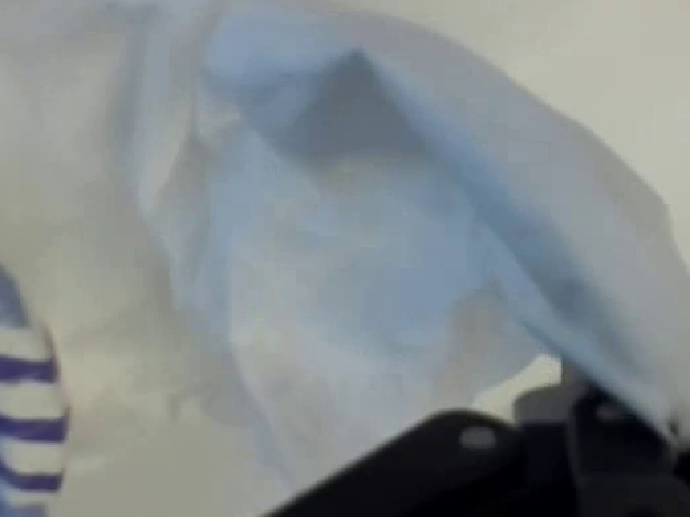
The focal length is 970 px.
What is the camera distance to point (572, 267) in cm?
13.6

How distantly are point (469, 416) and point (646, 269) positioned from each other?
0.04 meters

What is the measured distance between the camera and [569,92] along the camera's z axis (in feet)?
0.77

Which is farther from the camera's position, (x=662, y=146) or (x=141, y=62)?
(x=662, y=146)

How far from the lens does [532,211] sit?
13.8cm

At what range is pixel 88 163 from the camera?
184 mm

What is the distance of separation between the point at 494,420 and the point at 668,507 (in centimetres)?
2.9

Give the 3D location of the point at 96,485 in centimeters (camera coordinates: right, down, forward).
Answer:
(-5.9, 5.5, 23.9)

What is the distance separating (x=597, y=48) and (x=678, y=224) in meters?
0.09

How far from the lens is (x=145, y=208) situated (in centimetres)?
18.9

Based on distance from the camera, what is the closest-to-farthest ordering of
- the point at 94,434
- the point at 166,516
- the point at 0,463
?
1. the point at 0,463
2. the point at 94,434
3. the point at 166,516

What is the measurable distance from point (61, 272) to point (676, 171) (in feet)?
0.57

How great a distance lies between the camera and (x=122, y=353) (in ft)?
0.70

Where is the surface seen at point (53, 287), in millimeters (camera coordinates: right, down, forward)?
(-56, 6, 197)

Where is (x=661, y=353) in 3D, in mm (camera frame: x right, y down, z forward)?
(42, 13, 127)

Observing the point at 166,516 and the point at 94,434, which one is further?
the point at 166,516

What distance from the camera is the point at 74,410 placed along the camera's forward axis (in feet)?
0.72

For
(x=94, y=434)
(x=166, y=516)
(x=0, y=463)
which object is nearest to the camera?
(x=0, y=463)

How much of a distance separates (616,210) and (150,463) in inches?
5.85

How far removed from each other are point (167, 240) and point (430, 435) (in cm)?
9.2

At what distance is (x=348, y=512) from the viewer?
10.6cm

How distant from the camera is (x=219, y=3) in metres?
0.18
